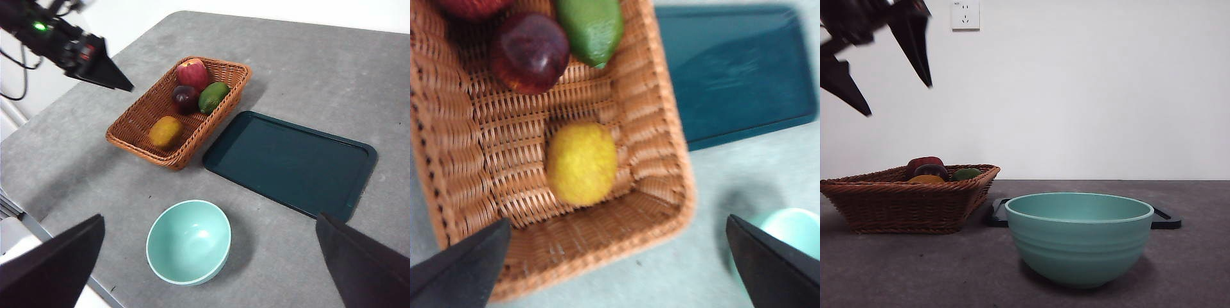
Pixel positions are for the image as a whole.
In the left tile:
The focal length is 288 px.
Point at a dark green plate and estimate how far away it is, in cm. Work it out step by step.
Pixel: (288, 160)
Endpoints: (223, 129), (362, 191)
Span in pixels = sqrt((362 - 223)**2 + (191 - 129)**2) = 152 px
Real span ~ 26.9 cm
Depth = focal length * real span / span in pixels = 288 * 26.9 / 152 = 51.0 cm
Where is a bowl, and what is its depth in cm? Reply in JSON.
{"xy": [188, 242], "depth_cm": 43.9}
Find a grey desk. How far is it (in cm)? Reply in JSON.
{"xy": [307, 63], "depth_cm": 66.3}
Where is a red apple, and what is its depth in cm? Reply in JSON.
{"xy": [192, 73], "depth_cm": 61.8}
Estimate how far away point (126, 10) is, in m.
1.104
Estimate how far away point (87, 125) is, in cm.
69.7
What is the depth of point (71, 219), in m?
0.526
